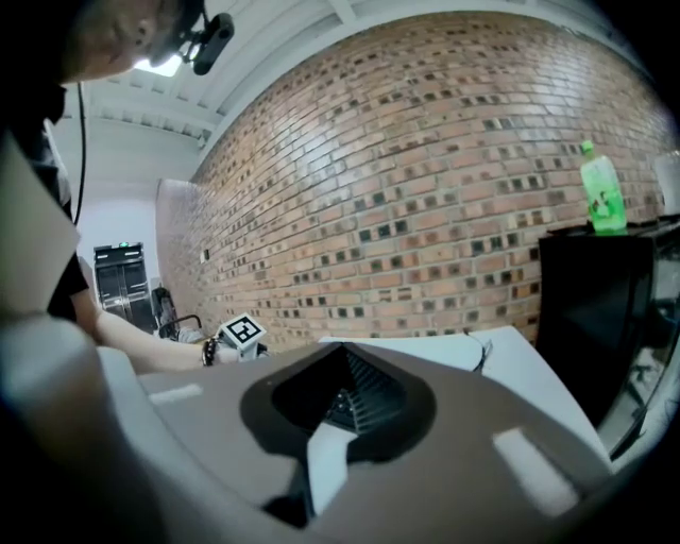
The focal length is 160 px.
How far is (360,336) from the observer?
2.164ft

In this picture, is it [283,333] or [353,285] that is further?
[283,333]

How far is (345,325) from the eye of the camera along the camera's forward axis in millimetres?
684

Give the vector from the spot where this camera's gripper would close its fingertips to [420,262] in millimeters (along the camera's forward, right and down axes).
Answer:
(415, 276, -63)

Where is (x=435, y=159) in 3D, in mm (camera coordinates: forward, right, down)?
(445, 318, -363)

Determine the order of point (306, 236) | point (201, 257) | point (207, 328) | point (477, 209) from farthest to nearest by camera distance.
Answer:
1. point (207, 328)
2. point (201, 257)
3. point (306, 236)
4. point (477, 209)

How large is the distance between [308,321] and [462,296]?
680 mm

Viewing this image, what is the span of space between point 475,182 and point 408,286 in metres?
0.428

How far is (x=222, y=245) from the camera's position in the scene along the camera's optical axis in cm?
108.5

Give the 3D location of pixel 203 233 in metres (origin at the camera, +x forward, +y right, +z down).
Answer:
(1.261, -1.351, -0.319)

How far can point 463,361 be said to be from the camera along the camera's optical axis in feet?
1.161

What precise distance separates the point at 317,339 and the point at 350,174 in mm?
774

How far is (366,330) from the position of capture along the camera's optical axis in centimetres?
64.6

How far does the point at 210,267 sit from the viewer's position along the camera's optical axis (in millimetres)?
1245

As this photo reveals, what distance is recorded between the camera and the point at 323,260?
0.688 metres

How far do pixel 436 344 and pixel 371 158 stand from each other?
0.713 m

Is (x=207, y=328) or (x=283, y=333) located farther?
(x=207, y=328)

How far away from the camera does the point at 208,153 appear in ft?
3.739

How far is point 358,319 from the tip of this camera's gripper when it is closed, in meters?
0.578

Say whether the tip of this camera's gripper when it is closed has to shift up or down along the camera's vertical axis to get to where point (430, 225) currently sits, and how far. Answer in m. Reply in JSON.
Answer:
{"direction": "up", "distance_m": 0.187}

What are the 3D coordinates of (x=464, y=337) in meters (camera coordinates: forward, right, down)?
(0.451, 0.426, 0.249)

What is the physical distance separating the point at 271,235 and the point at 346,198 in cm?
45.9

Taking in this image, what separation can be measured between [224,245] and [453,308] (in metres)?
1.445

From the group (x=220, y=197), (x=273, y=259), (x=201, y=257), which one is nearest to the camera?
(x=273, y=259)

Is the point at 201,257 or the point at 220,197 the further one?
the point at 201,257

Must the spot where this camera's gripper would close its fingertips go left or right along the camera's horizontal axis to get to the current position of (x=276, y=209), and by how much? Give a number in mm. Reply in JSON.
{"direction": "left", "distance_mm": 332}

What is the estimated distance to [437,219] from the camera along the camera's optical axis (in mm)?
477
